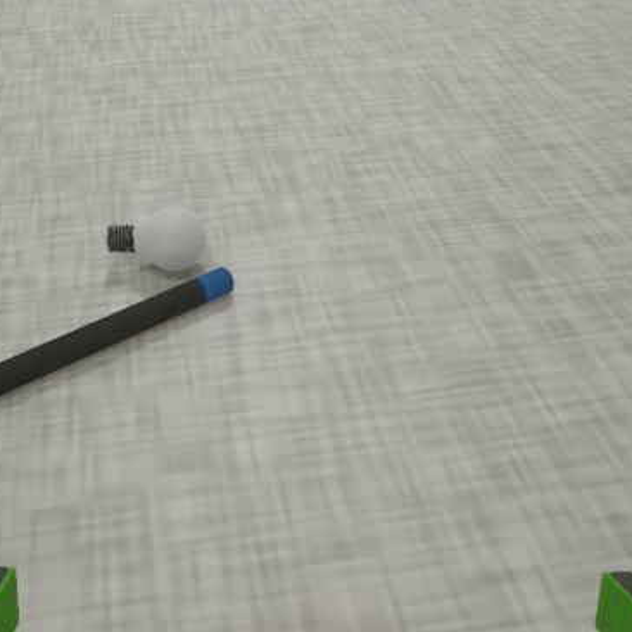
1. Up or down in the image to point at the bulb at x=161, y=239?
up
2. With a tolerance of 5 cm, is the gripper pointed at the spot at pixel x=121, y=284?
nope
3. Which way and how far, on each of its three axes, should the hand travel to reach the pen at x=63, y=351, in cm?
left: 7.1 cm, then up: 1.1 cm, then forward: 15.5 cm
4. How much lateral travel brings the tool tip in line with the bulb at x=161, y=239, in cm?
left: 3.9 cm
5. Is the spot at pixel x=575, y=192 positioned to the left or right of the gripper in this frame?
right
